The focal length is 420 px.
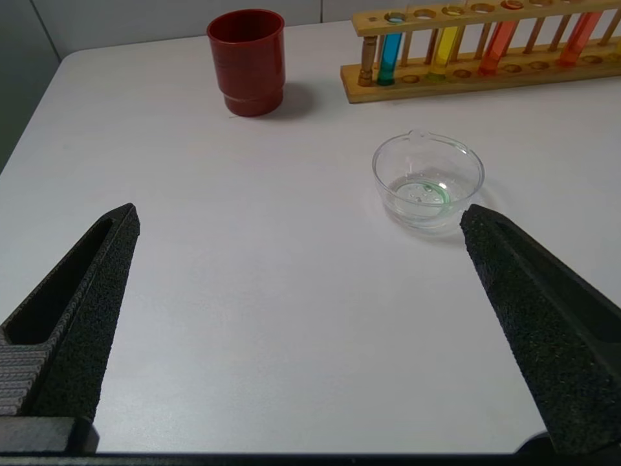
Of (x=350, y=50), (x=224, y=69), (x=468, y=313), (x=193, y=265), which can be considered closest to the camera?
(x=468, y=313)

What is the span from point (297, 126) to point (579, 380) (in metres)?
0.407

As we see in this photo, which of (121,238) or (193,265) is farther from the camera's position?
(193,265)

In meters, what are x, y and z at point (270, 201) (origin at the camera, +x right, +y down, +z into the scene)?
(-0.038, -0.029, 0.384)

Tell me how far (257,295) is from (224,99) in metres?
0.274

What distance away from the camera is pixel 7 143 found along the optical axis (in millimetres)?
720

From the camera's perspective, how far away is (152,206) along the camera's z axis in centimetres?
38.0

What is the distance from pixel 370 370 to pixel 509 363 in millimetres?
91

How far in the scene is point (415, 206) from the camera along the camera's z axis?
343mm

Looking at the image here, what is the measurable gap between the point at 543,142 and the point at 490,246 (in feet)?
1.252

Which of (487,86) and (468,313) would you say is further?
(487,86)

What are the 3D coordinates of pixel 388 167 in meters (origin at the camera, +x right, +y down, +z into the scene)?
(0.069, -0.059, 0.385)

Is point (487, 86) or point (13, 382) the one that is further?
point (487, 86)

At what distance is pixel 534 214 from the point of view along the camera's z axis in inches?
14.76

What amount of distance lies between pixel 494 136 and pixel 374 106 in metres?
0.128

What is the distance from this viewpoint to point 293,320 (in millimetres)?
308

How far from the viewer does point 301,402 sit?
27.2 cm

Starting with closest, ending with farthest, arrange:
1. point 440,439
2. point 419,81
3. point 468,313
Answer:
point 440,439
point 468,313
point 419,81

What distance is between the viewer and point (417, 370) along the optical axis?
11.31 inches

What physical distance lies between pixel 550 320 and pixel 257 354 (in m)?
0.231

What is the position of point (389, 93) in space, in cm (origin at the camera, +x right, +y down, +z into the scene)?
(8.8, -15.7, 48.0)

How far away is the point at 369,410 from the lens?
0.270 metres

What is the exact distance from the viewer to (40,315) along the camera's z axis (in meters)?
0.076
